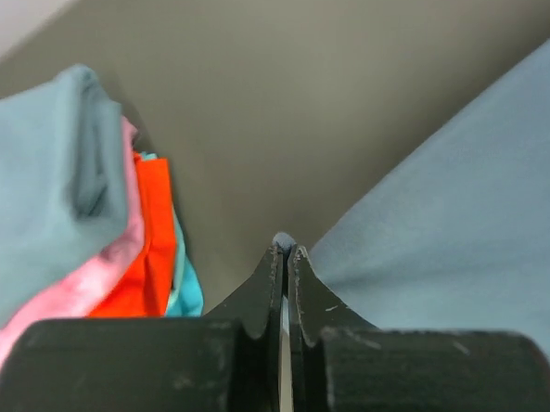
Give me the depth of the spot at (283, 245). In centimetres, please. 14.4 centimetres
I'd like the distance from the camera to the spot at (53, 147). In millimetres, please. 255 millimetres
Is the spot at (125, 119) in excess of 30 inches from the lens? no
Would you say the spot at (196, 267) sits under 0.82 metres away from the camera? yes
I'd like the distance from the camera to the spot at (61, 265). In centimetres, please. 23.1 centimetres
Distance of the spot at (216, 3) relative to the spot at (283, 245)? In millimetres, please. 309 millimetres
